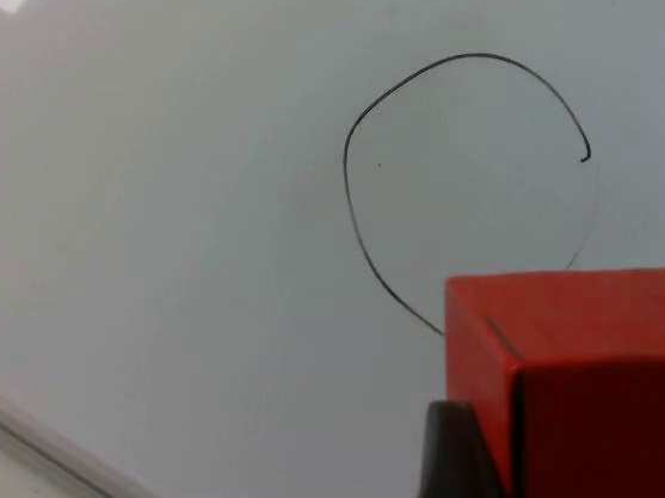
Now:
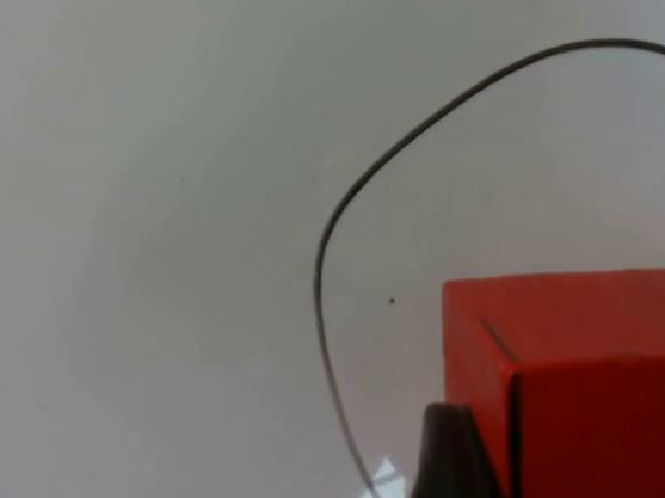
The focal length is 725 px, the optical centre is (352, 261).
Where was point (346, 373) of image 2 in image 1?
[356, 204]
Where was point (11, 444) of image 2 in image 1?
[196, 234]
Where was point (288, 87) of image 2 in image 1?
[334, 74]
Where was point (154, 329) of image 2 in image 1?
[267, 181]
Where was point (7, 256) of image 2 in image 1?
[203, 146]
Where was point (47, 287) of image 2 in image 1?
[219, 160]
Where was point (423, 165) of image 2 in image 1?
[394, 109]
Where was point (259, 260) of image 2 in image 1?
[317, 151]
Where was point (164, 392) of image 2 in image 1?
[269, 211]
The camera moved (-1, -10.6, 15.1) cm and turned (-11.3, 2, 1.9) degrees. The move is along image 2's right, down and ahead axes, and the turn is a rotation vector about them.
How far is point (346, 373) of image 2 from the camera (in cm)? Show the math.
Same point in image 1: (356, 204)
Lens distortion: small
With the camera's turn undone = (356, 204) rotated by (11.3, -2, -1.9) degrees = (326, 56)
Parallax in y = 56 - 373 = -317 px
Pixels from centre = 56 - 261 = -205 px
Depth = (focal length · move down - pixels from centre · move ahead) / parallax = (725 · (-10.6) - (-205) · 15.1) / (-317) = (-7685 - (-3095.5)) / (-317) = -4589.5 / (-317) = 14.5 cm
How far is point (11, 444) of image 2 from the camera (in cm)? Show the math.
Same point in image 1: (196, 234)
Lens distortion: small
With the camera's turn undone = (196, 234) rotated by (11.3, -2, -1.9) degrees = (161, 93)
Parallax in y = 93 - 444 = -351 px
Pixels from centre = 93 - 261 = -168 px
Depth = (focal length · move down - pixels from centre · move ahead) / parallax = (725 · (-10.6) - (-168) · 15.1) / (-351) = (-7685 - (-2536.8)) / (-351) = -5148.2 / (-351) = 14.7 cm
